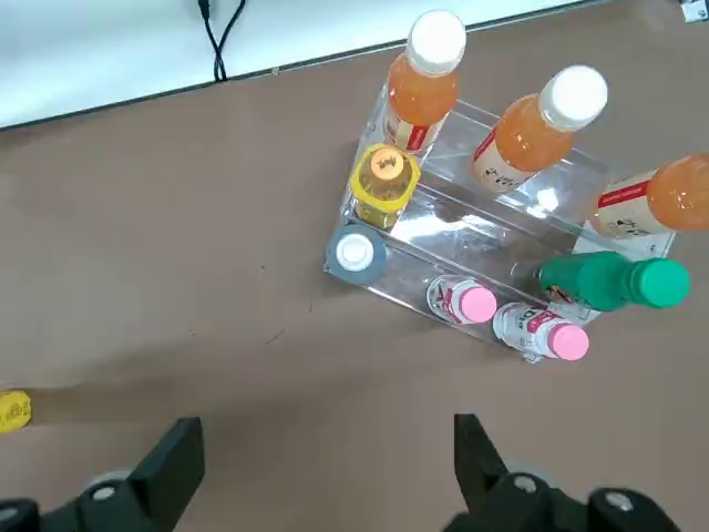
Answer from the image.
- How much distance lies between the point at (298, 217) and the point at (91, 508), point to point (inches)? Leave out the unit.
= 24
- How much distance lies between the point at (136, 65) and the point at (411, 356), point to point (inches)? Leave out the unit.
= 25
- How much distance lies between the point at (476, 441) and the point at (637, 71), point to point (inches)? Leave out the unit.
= 30
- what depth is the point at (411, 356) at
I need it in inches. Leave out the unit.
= 26
